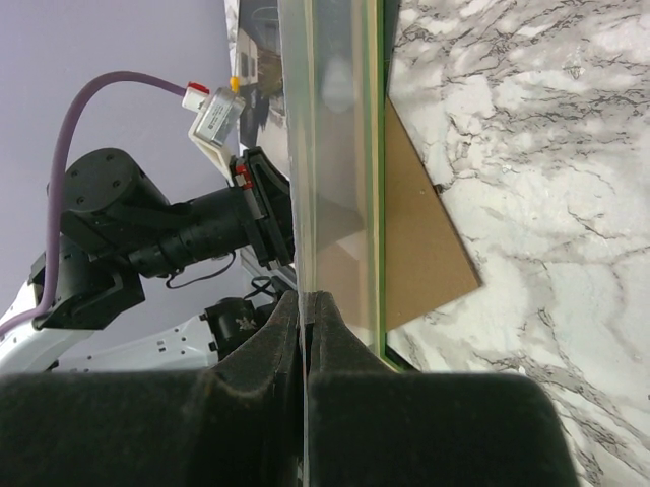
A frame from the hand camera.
Which one is closer up, point x=285, y=191 or point x=631, y=444? -> Point x=631, y=444.
Estimate the camera's range to point x=580, y=309. -> 0.243 meters.
For point x=55, y=250 and point x=118, y=28, which is farther from the camera? -> Point x=118, y=28.
